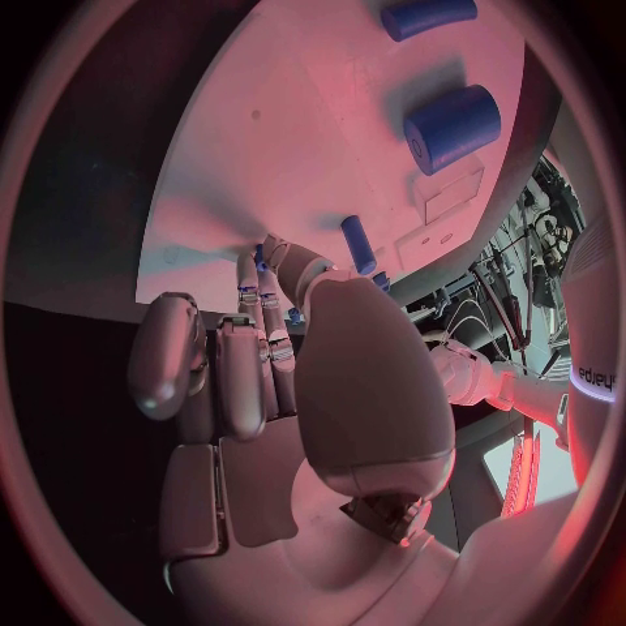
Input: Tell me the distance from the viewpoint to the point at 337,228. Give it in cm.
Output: 15.8 cm.
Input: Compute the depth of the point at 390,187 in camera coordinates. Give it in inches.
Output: 5.0 in.
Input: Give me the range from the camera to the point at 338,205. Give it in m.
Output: 0.133 m.
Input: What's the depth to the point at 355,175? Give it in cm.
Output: 11.1 cm.
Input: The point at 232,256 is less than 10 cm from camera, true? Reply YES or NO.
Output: NO.
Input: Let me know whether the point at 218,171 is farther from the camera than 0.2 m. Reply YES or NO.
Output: NO.
